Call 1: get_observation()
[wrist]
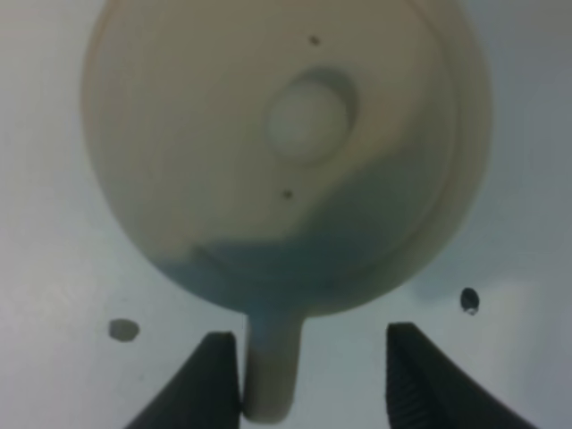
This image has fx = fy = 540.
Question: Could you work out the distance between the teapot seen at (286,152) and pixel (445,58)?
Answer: Approximately 5.5 centimeters.

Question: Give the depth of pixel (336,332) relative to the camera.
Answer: That's 18.4 centimeters.

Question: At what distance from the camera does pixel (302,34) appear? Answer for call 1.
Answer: Its depth is about 15.1 centimeters.

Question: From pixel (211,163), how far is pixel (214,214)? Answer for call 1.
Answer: It's about 1.5 centimeters.

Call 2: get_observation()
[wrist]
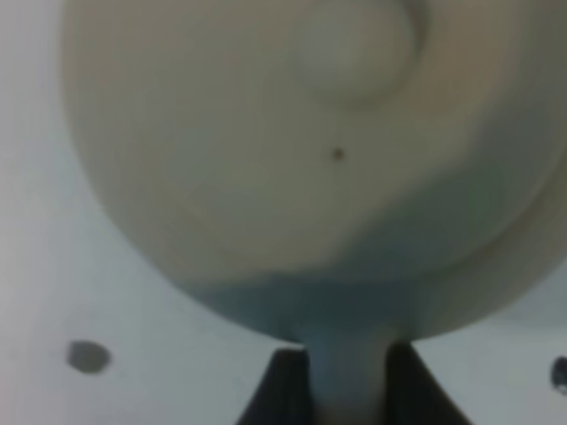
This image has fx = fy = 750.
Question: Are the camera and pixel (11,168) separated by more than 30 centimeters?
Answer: no

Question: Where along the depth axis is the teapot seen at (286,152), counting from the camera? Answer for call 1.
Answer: I'd say 15.8 centimeters.

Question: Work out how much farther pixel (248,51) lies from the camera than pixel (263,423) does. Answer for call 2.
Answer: Around 6.3 centimeters, I think.

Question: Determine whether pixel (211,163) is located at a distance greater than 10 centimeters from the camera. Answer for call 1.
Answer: yes

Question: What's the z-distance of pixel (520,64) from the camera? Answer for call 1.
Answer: 17.2 centimeters from the camera.

